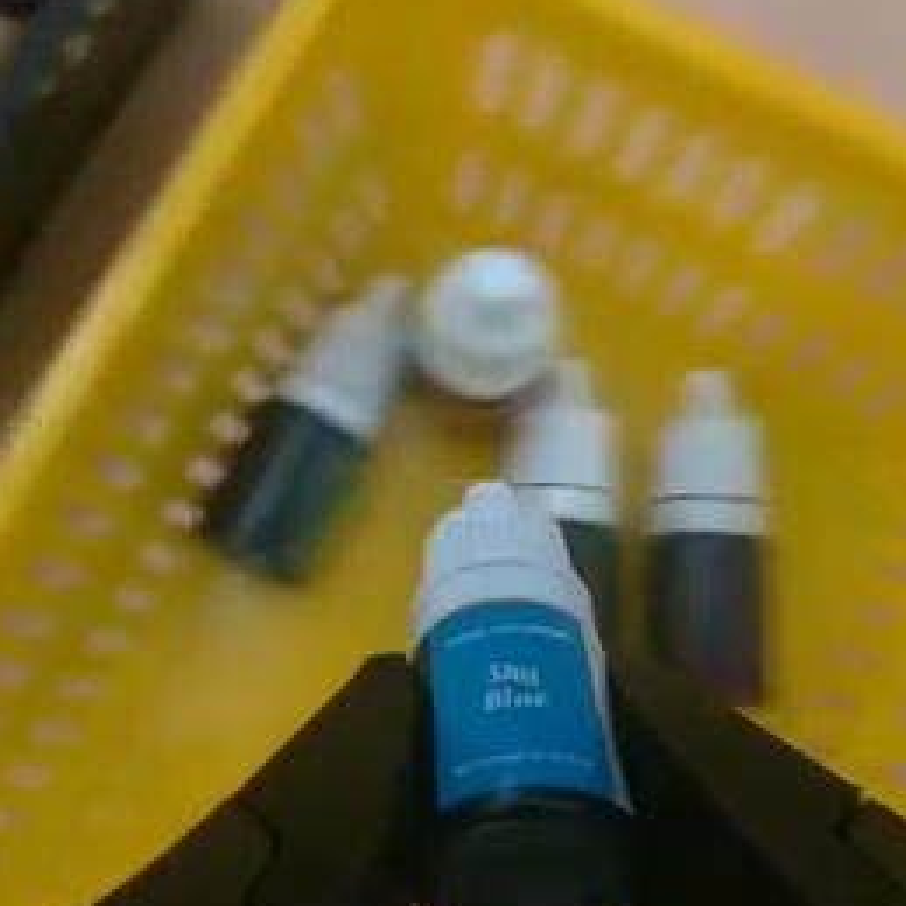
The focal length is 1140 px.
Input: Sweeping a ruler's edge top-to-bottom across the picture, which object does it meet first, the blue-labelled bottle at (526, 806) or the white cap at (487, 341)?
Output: the white cap
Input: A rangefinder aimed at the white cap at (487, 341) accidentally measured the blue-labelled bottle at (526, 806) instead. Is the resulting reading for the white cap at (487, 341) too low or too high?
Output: too low
